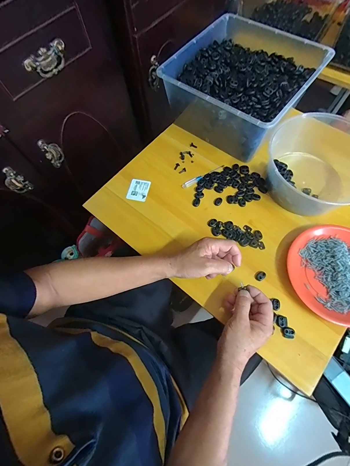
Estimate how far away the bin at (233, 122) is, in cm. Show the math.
Opposite edges: (272, 27), (190, 132)
Actual size ≈ 34.5 cm
Size in the image = √((272 - 190)² + (132 - 27)²) = 133 px
Focal length ≈ 220 px
Depth = focal length · actual size / size in the image = 220 · 34.5 / 133 = 57.1 cm
